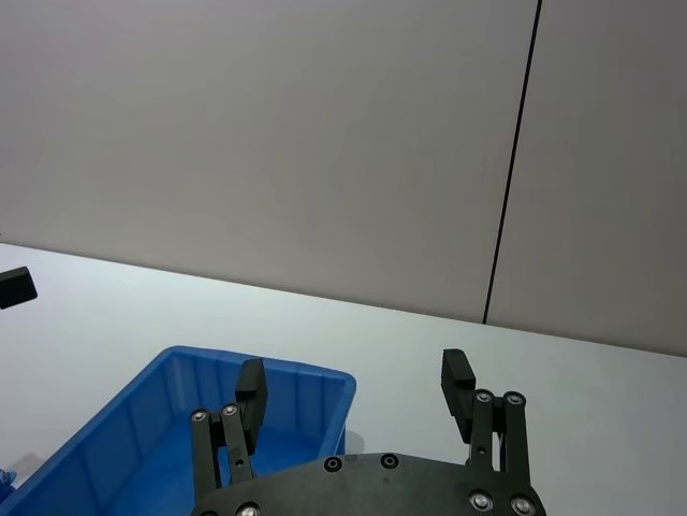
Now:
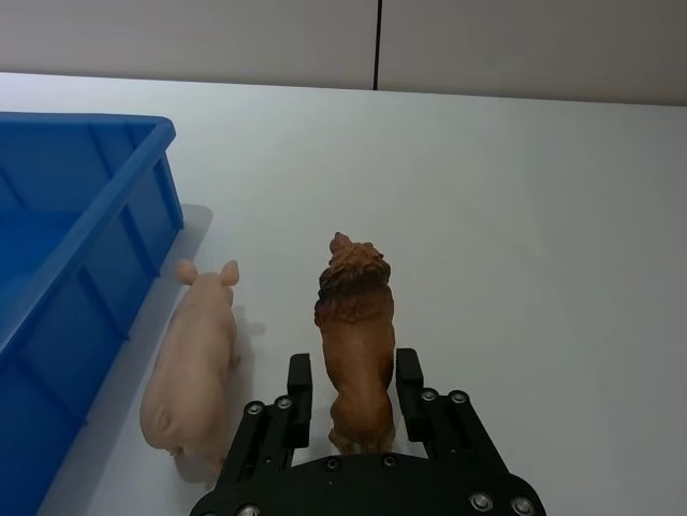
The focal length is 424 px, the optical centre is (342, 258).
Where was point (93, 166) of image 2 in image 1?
[287, 399]
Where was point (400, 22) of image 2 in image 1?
[511, 274]
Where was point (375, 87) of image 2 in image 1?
[485, 319]
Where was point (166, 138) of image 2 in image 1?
[352, 395]
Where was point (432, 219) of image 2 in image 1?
[554, 473]
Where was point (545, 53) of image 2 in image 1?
[641, 308]
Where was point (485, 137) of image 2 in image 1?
[592, 384]
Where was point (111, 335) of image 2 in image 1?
out of view
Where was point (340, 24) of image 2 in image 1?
[461, 271]
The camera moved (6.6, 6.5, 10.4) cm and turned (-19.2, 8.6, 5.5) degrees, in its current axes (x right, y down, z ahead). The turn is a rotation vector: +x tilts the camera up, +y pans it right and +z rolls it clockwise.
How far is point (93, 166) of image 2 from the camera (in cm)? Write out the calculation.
Same point in image 1: (287, 399)
Lens distortion: small
Without the rotation = (287, 399) rotated by (19.2, -8.6, -5.5) degrees = (232, 261)
Disparity in x = 232 - 93 = 139 px
Pixels from centre = 232 - 342 = -110 px
Depth = (focal length · move right - pixels from centre · move ahead) / disparity = (424 · 6.6 - (-110) · 10.4) / 139 = (2798.4 - (-1144)) / 139 = 3942.4 / 139 = 28.4 cm
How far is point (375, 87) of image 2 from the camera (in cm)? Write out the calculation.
Same point in image 1: (485, 319)
Lens distortion: small
Without the rotation = (485, 319) rotated by (19.2, -8.6, -5.5) degrees = (416, 165)
Disparity in y = 165 - 87 = 78 px
Pixels from centre = 165 - 258 = -93 px
Depth = (focal length · move down - pixels from centre · move ahead) / disparity = (424 · 6.5 - (-93) · 10.4) / 78 = (2756 - (-967.2)) / 78 = 3723.2 / 78 = 47.7 cm
